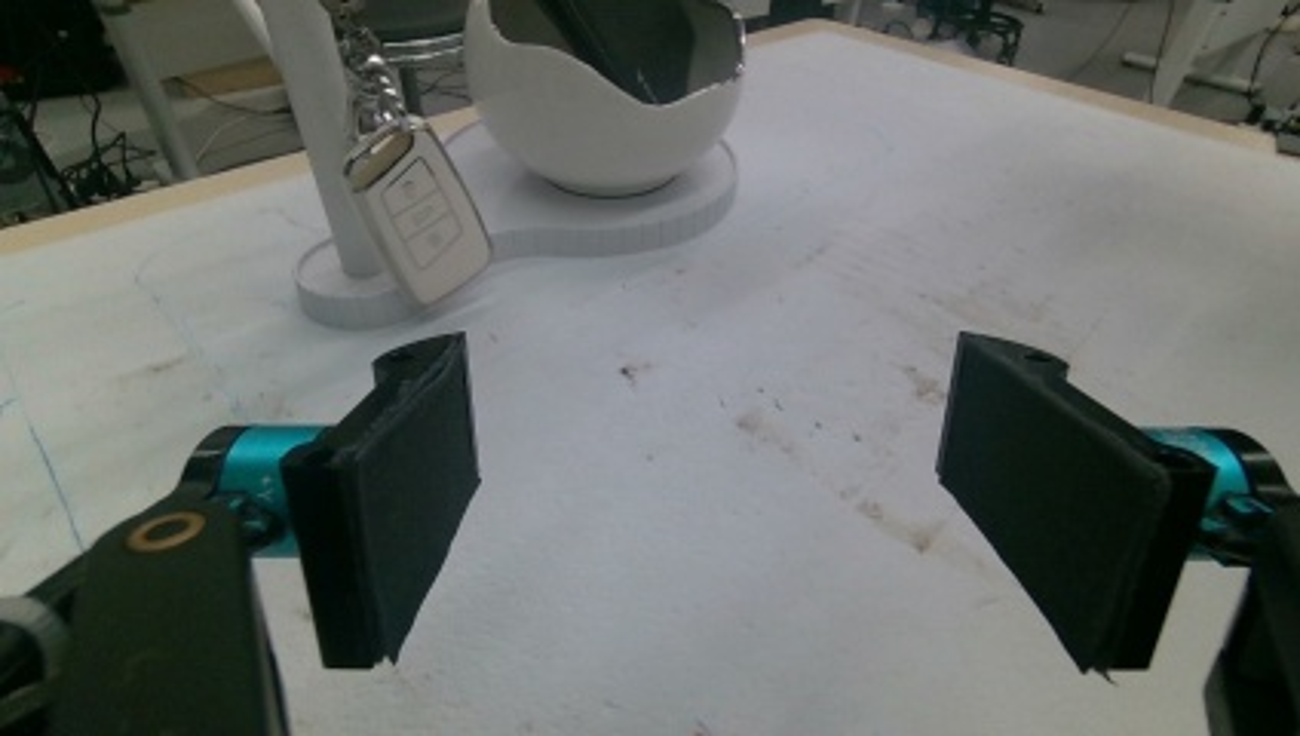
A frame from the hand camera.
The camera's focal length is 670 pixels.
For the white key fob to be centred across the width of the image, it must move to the right.
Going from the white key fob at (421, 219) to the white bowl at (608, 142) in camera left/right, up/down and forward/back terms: 6.9cm to the right, 4.4cm up and 4.3cm forward.
